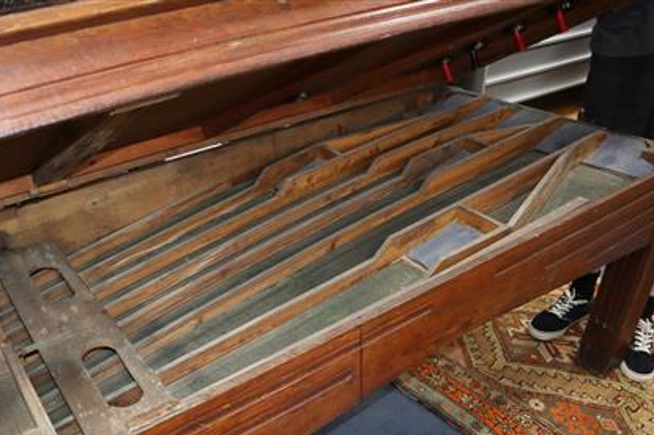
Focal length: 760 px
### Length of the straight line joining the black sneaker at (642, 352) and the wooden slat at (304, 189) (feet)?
About 4.4 ft, straight-line.

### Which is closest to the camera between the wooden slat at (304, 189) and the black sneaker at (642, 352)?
Going with the wooden slat.

